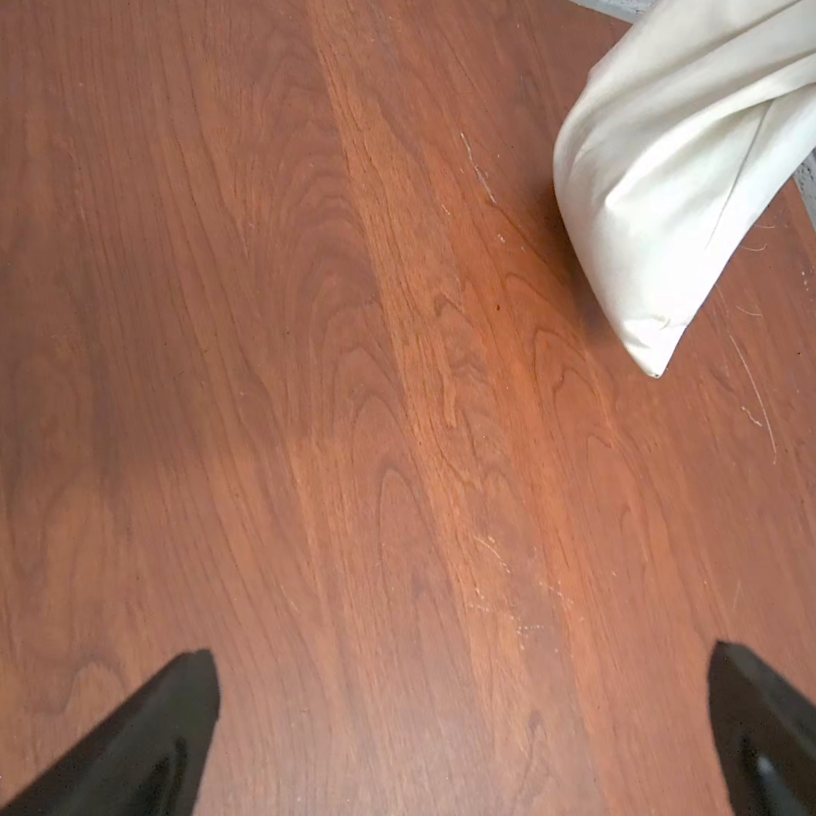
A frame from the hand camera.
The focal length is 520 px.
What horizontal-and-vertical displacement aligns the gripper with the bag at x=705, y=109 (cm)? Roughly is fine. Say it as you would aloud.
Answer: twelve centimetres to the right and eight centimetres up
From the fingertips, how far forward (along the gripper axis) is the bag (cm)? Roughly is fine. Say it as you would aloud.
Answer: twenty-four centimetres
